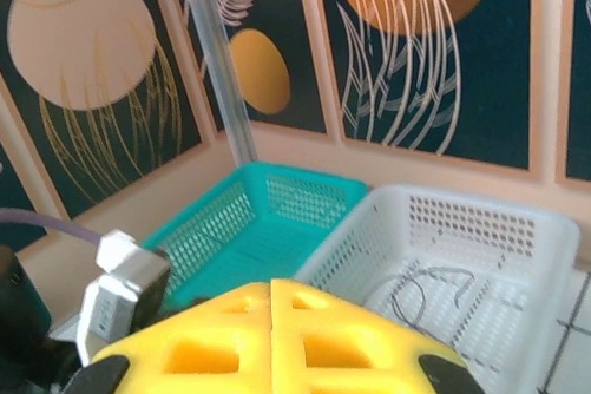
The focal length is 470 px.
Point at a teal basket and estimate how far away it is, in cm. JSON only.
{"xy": [255, 227], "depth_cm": 85.0}
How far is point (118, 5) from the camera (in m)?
0.82
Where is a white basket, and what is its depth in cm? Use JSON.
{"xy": [463, 268], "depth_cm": 64.7}
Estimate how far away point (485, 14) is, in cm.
58.6
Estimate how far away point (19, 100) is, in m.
0.73
